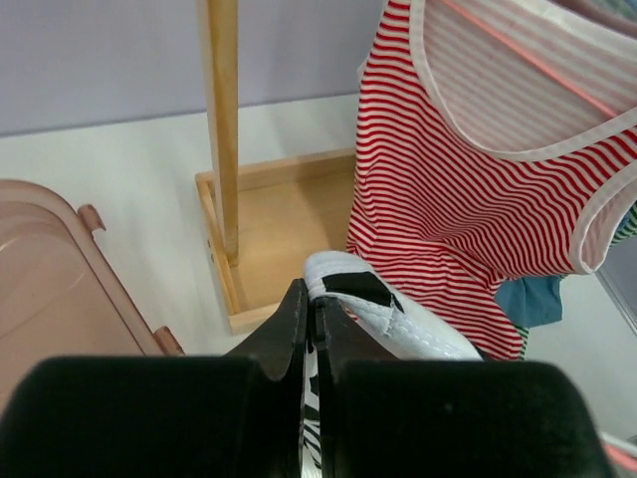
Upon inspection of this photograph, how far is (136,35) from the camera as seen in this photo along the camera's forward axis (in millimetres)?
528

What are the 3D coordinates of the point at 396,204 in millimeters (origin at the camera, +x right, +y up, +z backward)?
(100, 49, -505)

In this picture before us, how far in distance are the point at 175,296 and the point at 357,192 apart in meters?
0.285

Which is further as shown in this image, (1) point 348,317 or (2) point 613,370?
(2) point 613,370

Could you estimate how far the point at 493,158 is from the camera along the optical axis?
0.375 metres

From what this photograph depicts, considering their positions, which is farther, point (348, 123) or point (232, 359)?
point (348, 123)

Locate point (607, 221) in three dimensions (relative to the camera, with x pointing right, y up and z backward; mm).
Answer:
(256, 19, -342)

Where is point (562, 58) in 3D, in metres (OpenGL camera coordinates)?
(0.186, 0.141, -0.294)

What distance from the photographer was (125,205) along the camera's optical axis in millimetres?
581

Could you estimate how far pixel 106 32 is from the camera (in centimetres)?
51.0

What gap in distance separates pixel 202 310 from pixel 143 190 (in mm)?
216

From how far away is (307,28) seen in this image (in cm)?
60.6

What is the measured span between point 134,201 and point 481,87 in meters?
0.495

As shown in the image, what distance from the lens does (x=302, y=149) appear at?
0.685 meters

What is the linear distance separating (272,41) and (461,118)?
14.53 inches

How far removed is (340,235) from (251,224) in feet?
0.461

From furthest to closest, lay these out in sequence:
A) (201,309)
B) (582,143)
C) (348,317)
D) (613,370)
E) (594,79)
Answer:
1. (613,370)
2. (201,309)
3. (582,143)
4. (594,79)
5. (348,317)

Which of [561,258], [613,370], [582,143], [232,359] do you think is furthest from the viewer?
[613,370]

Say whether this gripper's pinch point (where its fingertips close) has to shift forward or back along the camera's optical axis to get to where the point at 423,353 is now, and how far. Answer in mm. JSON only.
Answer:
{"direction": "back", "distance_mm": 25}

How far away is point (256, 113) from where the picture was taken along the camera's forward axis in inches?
27.74

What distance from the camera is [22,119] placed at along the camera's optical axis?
588 mm

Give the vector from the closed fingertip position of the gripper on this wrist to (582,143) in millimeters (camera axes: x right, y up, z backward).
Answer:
(217, 100, -166)

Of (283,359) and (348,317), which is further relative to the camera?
(348,317)

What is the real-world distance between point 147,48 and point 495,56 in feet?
1.541

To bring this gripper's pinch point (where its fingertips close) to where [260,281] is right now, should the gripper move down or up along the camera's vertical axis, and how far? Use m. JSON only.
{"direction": "down", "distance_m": 0.036}

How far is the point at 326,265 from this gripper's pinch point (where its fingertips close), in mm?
14

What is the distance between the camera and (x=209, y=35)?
21.3 centimetres
